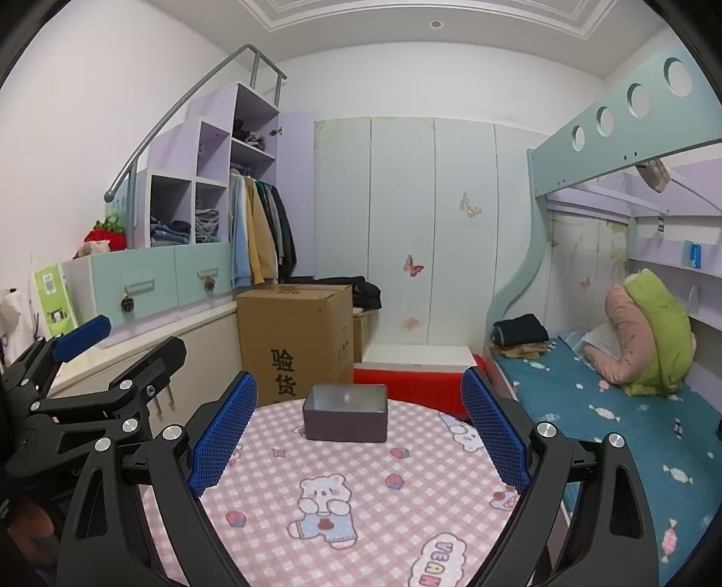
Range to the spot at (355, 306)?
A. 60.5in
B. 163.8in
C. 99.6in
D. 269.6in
A
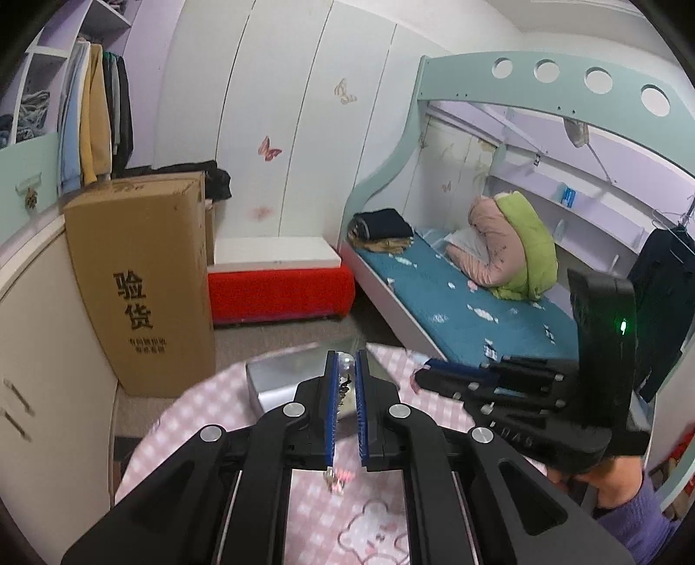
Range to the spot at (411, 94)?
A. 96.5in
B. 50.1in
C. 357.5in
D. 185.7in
B
